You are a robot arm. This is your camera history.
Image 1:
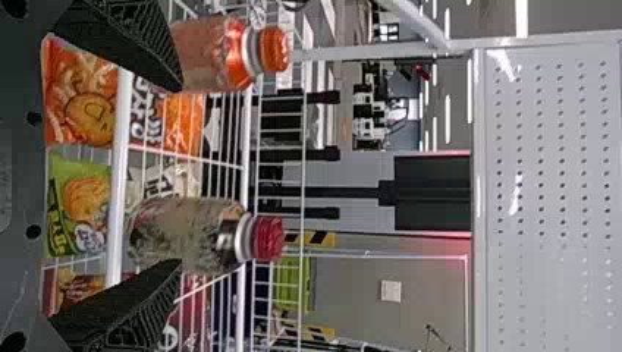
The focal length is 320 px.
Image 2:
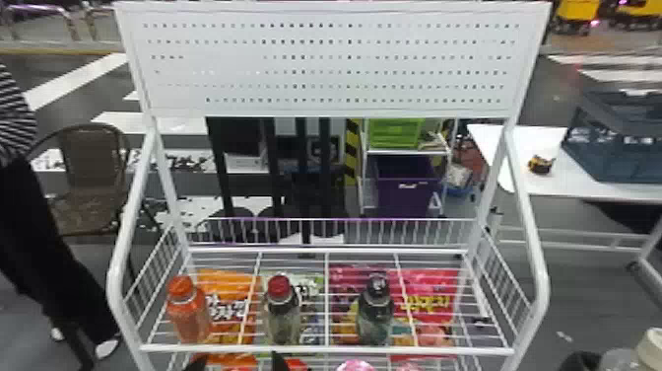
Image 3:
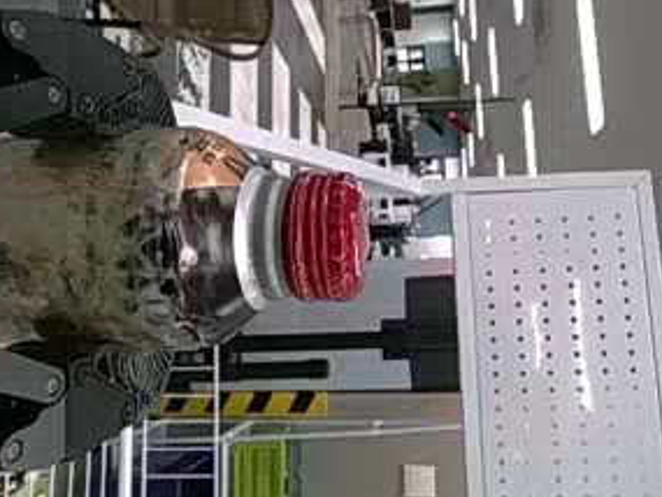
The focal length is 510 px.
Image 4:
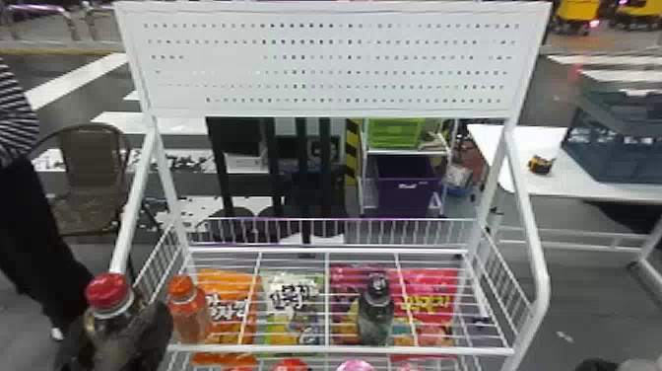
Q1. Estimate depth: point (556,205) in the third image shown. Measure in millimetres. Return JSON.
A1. {"value_mm": 475}

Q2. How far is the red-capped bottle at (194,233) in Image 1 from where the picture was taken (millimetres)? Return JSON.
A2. {"value_mm": 252}

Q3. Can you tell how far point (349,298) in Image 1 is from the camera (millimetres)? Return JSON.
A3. {"value_mm": 2031}

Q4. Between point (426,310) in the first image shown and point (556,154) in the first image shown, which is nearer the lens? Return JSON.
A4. {"value": "point (556,154) in the first image shown"}

